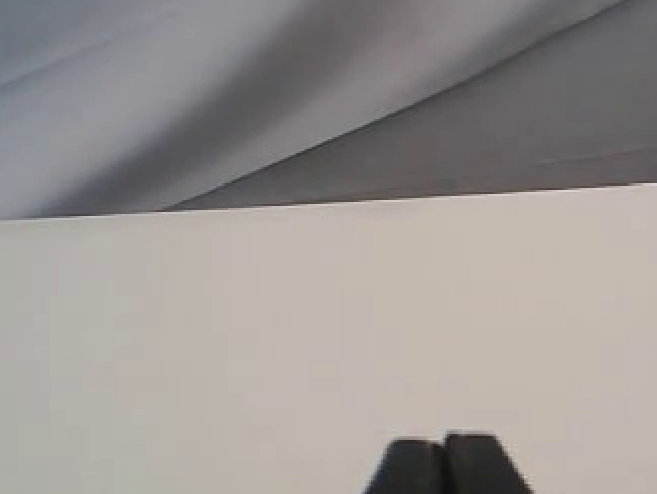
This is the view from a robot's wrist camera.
1. How far from the camera would you say pixel (119, 255) is in centimeters? Just the number.
67.0
2. How far into the scene is pixel (619, 105), counting from the camera in centimeters? Just the number.
108.3
3. how far apart pixel (619, 105) and pixel (412, 47)
(Unit: centimeters) Just the number.
24.2
4. Let me check the distance from pixel (33, 198) to pixel (412, 422). (Unit: centimeters) Just the number.
78.3
5. In terms of depth, which comes first from the camera: pixel (412, 422) or pixel (412, 47)?
pixel (412, 422)
6. Q: distance between pixel (496, 73) and pixel (119, 255) in centimeters? Just the number.
54.7
